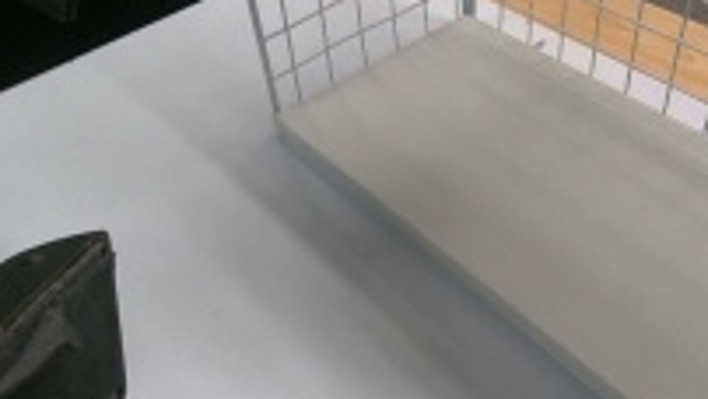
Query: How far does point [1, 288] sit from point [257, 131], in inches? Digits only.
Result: 15.2
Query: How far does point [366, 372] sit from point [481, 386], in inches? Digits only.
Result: 2.0
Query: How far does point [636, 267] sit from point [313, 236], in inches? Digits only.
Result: 6.2
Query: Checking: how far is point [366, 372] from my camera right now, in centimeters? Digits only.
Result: 32.9
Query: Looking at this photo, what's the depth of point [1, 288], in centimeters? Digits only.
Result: 7.8
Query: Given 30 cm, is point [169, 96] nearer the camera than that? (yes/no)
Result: no
